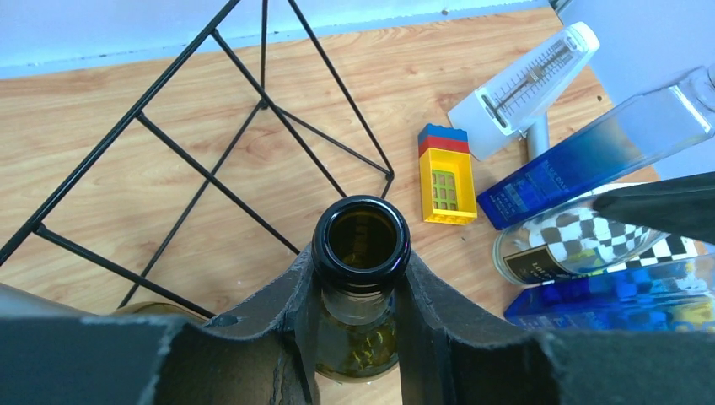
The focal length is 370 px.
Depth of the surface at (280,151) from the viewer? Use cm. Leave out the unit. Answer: 47.0
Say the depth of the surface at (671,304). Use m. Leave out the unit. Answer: 0.303
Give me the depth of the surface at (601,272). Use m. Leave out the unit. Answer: 0.408
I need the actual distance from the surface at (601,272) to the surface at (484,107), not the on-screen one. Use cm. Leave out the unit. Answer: 25.6
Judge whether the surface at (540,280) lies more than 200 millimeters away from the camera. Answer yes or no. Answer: Yes.
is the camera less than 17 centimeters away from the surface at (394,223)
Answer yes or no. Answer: Yes.
